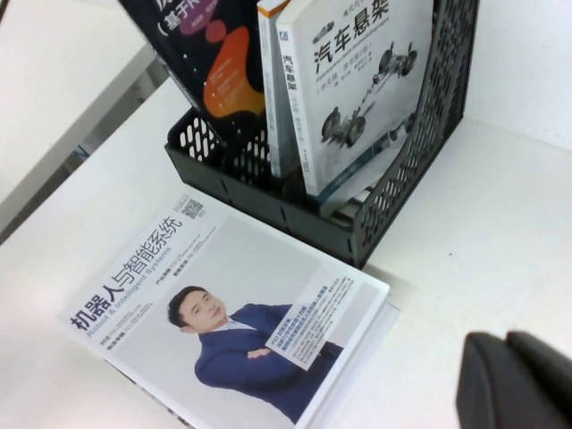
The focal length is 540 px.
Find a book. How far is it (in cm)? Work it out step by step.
Location: (217, 312)
Edges: (169, 409), (282, 233)
Size in the image = √((282 − 169)² + (409 − 233)²) = 209 px
Actual size ≈ 21.2 cm
Depth = focal length × actual size ÷ size in the image = 540 × 21.2 ÷ 209 = 54.8 cm
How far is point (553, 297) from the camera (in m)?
0.534
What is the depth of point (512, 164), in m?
0.625
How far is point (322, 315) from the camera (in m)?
0.535
